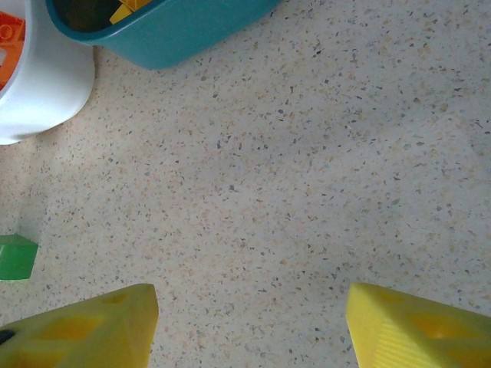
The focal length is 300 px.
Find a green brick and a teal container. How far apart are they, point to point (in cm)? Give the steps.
Green brick: pixel (18, 251), depth ~ 25.4 cm
Teal container: pixel (167, 31), depth ~ 17.8 cm
Offset in the image plane ~ 20.9 cm
Depth offset = 25.4 - 17.8 = 7.6 cm
Total distance = sqrt(offset in the image plane**2 + depth offset**2) = sqrt(20.9**2 + 7.6**2) = 22.2 cm
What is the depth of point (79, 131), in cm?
26.0
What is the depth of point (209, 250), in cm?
20.3
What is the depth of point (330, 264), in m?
0.173
